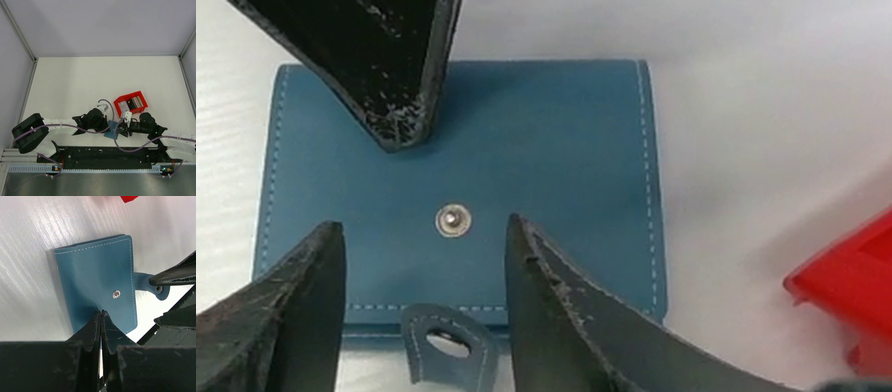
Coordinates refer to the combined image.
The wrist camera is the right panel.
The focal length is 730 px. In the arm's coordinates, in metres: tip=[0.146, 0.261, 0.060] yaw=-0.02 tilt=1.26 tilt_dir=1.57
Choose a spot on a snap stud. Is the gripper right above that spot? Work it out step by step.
Snap stud: at (449, 222)
Going straight down, the gripper lands at: (437, 273)
Offset right in the picture ≈ 0.004 m
Offset up in the picture ≈ 0.012 m
Picture right, in the arm's axes = (cos(yaw), sin(yaw)) = (cos(-0.02), sin(-0.02)) = (1.000, -0.020)
Picture up, in the arm's axes = (-sin(yaw), cos(yaw)) = (0.020, 1.000)
Move = offset right × picture right + offset up × picture up = 0.004 × (1.000, -0.020) + 0.012 × (0.020, 1.000) = (0.004, 0.012) m
Target = tip + move = (0.146, 0.261) + (0.004, 0.012) = (0.150, 0.273) m
Distance to move = √(0.004² + 0.012²) = 0.013 m
Lined up (within 0.02 m)? 0.013 < 0.02, so yes
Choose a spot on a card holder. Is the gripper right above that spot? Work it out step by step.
Card holder: at (575, 152)
Going straight down, the gripper lands at: (437, 273)
Offset right in the picture ≈ 0.036 m
Offset up in the picture ≈ 0.031 m
Picture right, in the arm's axes = (cos(yaw), sin(yaw)) = (cos(-0.02), sin(-0.02)) = (1.000, -0.020)
Picture up, in the arm's axes = (-sin(yaw), cos(yaw)) = (0.020, 1.000)
Move = offset right × picture right + offset up × picture up = 0.036 × (1.000, -0.020) + 0.031 × (0.020, 1.000) = (0.037, 0.030) m
Target = tip + move = (0.146, 0.261) + (0.037, 0.030) = (0.183, 0.291) m
Distance to move = √(0.037² + 0.030²) = 0.048 m
Lined up (within 0.02 m)? 0.048 ≥ 0.02, so no
